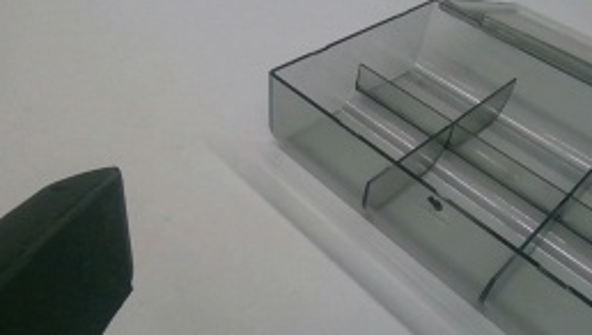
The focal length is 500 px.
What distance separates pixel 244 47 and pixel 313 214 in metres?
0.134

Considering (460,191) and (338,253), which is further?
(460,191)

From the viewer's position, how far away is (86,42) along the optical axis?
0.297 meters

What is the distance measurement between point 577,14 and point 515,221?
0.742ft

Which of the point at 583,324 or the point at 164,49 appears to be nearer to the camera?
the point at 583,324

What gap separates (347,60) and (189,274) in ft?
0.423

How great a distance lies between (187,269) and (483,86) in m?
0.192

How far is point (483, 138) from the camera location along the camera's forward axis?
25.9 cm

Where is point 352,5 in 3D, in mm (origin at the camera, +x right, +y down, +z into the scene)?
(40, -115, 349)

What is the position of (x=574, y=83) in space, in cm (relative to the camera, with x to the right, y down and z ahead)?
(14.2, -4.3, 24.5)

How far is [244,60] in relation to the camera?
0.963 ft

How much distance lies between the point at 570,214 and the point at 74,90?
0.253m

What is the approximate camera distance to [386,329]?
0.184 m

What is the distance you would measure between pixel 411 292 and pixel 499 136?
11.1 cm

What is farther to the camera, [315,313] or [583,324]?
[315,313]

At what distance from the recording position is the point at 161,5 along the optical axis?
1.092ft

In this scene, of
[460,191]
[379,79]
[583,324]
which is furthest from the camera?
[379,79]

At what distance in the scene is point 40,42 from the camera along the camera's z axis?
0.963 feet

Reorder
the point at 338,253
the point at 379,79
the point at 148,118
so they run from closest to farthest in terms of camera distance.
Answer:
the point at 338,253 < the point at 148,118 < the point at 379,79

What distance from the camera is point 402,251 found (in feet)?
0.679

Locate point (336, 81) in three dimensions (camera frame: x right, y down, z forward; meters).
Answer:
(0.021, -0.044, 0.253)

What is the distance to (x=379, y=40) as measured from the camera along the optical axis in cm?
26.1

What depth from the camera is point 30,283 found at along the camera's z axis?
2.47 inches
